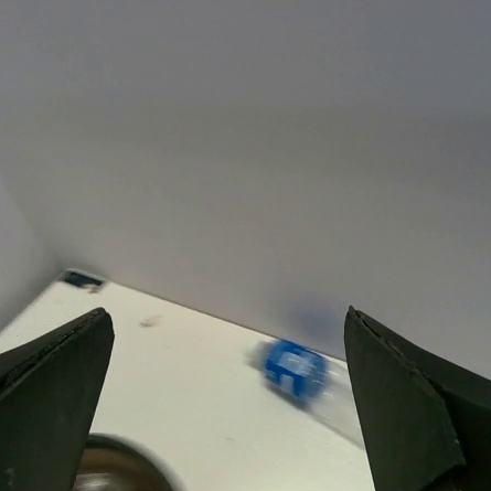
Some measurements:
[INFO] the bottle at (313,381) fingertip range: 43 centimetres
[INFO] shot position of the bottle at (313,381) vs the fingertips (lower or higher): lower
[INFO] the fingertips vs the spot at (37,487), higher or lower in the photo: higher
